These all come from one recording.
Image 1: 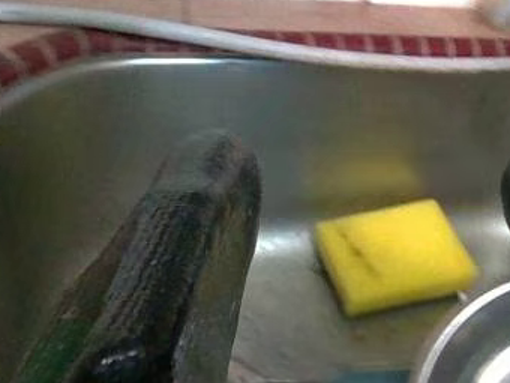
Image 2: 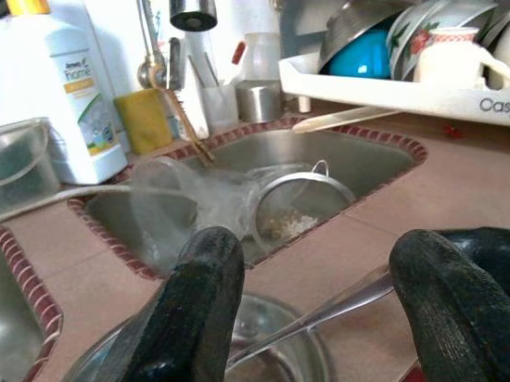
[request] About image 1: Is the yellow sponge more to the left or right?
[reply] Right
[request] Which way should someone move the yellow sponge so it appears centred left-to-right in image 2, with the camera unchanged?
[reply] Right
